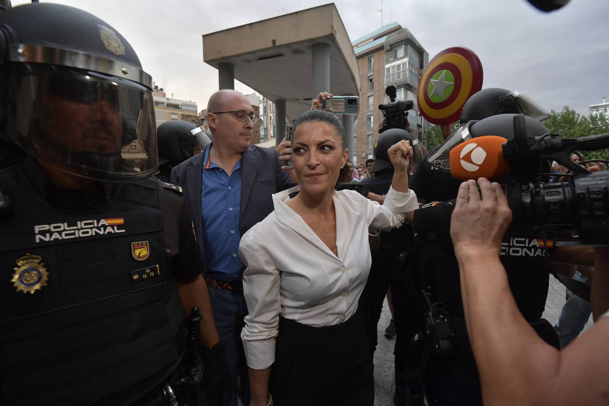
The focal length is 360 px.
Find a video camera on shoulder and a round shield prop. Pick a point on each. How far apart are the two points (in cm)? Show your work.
Video camera on shoulder: pixel (395, 111), depth ~ 204.0 cm
Round shield prop: pixel (449, 84), depth ~ 175.5 cm
Gap across the image ~ 19.8 cm
Depth gap = 204.0 - 175.5 = 28.5 cm
Distance = sqrt(gap across the image**2 + depth gap**2) = sqrt(19.8**2 + 28.5**2) = 34.7 cm
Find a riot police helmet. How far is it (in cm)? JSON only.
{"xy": [501, 104], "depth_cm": 134.1}
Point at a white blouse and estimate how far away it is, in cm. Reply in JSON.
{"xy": [310, 267], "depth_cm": 97.2}
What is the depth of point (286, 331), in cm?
100.8
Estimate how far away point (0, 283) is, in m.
0.69
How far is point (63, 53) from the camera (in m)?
0.76
